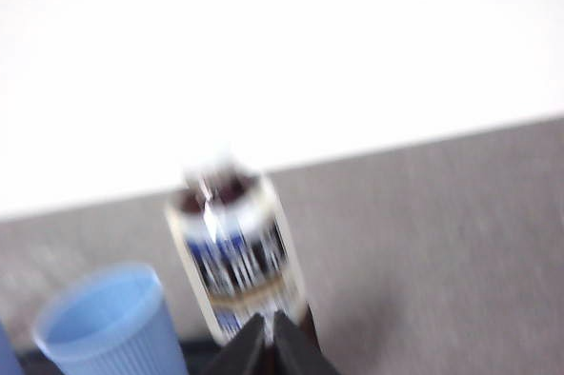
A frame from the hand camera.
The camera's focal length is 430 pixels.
by how far is the cup at (114, 344) above or below the gripper axis in the wrist cam image
No need to be exact. 9 cm down
Relative to the TCP, is the dark bottle at (237, 254) off to the right? Yes or no? no
In which lateral direction, left or right, does the cup at (114, 344) sit relative to the gripper? left
